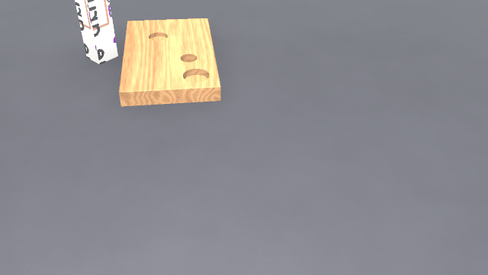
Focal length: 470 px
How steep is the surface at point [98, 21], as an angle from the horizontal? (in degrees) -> 90°
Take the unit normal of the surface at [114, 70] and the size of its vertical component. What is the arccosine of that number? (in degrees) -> 0°
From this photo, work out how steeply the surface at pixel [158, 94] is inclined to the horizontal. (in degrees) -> 89°
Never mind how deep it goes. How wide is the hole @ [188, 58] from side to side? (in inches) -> 0.4 inches
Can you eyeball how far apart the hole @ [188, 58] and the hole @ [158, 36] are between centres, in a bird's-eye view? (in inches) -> 1.5 inches
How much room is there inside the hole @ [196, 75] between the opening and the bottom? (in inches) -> 0.2 inches
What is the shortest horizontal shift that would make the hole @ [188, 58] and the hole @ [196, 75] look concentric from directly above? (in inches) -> 0.9 inches
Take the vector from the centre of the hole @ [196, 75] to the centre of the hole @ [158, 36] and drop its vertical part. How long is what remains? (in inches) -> 2.3 inches
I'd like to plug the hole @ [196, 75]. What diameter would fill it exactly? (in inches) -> 0.6 inches
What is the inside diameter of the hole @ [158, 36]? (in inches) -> 0.5 inches
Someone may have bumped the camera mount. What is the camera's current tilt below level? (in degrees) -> 39°
